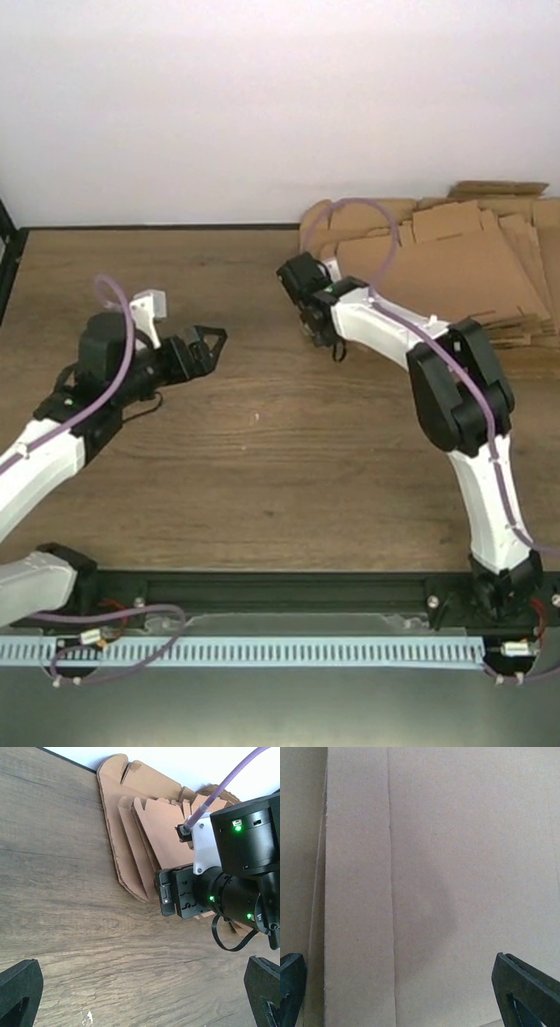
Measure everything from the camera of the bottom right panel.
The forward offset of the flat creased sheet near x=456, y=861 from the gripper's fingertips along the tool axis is 5 cm.
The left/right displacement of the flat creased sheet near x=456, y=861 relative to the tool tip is 3 cm right.
